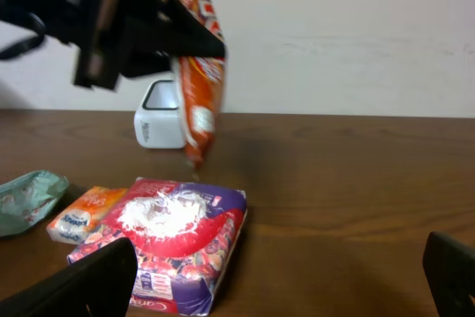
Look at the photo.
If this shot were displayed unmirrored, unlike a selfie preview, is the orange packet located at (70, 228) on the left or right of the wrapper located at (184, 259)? left
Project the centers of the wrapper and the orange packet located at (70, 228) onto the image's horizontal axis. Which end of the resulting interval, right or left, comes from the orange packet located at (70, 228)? left
